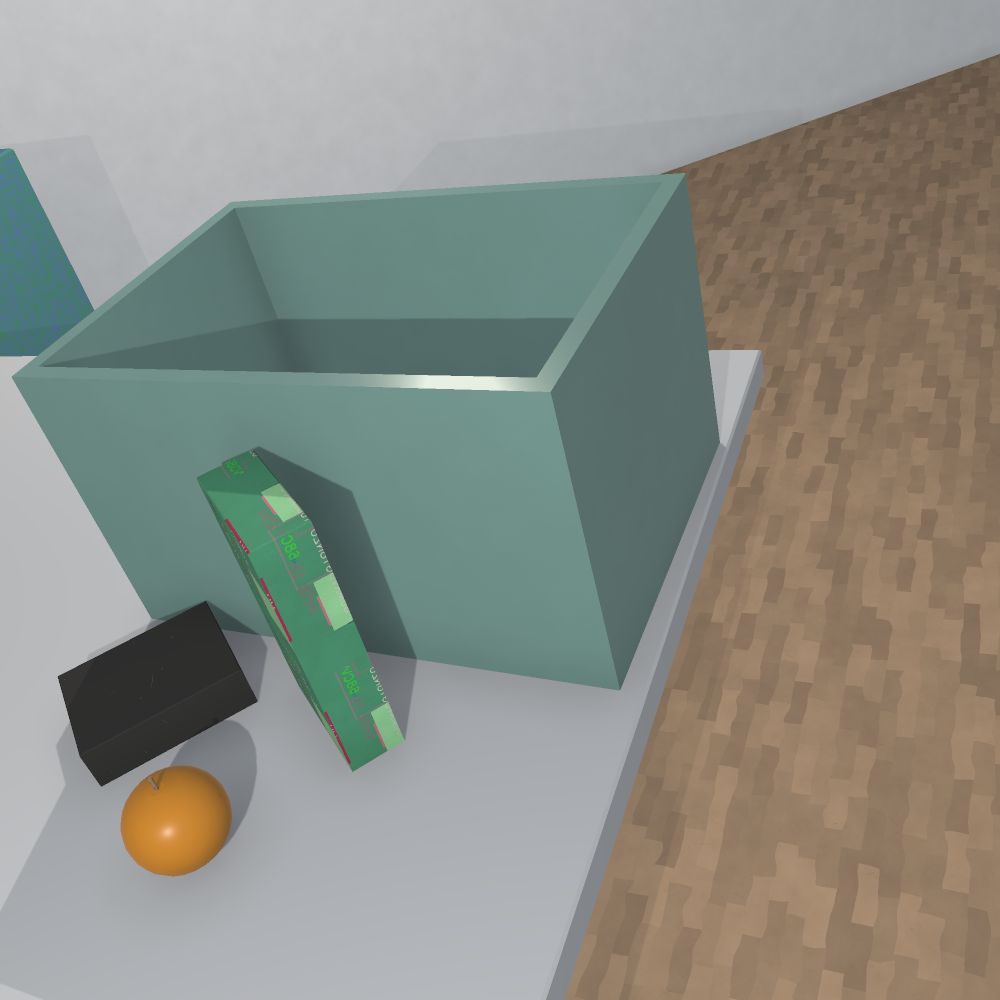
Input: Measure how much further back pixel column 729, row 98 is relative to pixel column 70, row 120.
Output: 51.1 centimetres.
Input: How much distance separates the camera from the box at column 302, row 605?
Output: 58.5 centimetres.
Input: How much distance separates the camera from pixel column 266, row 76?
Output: 275.7 centimetres.
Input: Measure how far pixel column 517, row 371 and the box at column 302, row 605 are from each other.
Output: 33.8 centimetres.
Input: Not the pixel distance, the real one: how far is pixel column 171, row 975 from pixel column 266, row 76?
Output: 259.5 centimetres.
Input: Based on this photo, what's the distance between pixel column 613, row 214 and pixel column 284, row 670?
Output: 38.7 centimetres.
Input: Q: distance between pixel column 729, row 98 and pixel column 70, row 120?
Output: 183.4 centimetres.
